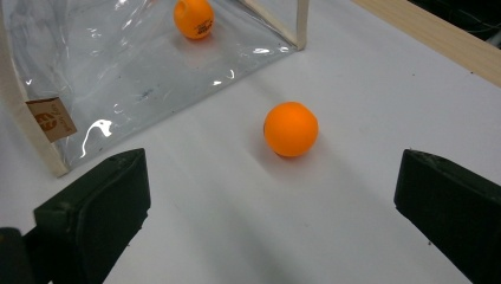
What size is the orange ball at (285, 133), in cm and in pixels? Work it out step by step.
Physical span ≈ 3.7 cm
Endpoints: (271, 147), (309, 110)
Apparent span = √((309 - 271)² + (147 - 110)²) = 53 px
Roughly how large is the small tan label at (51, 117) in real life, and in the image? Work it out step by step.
Physical span ≈ 2.8 cm
Endpoints: (42, 99), (62, 136)
Apparent span = √((62 - 42)² + (136 - 99)²) = 42 px
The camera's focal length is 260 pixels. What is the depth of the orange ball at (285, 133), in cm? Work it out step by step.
Depth = focal length × physical span / apparent span = 260 × 3.7 / 53 = 18.2 cm
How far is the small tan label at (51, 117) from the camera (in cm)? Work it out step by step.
Depth = focal length × physical span / apparent span = 260 × 2.8 / 42 = 17.3 cm
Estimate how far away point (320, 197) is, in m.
0.184
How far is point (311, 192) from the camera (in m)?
0.186
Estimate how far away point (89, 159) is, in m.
0.197
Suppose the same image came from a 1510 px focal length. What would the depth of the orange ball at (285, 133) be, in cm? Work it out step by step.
Depth = focal length × physical span / apparent span = 1510 × 3.7 / 53 = 105.4 cm
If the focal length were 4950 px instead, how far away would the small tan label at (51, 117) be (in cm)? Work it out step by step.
Depth = focal length × physical span / apparent span = 4950 × 2.8 / 42 = 330.0 cm
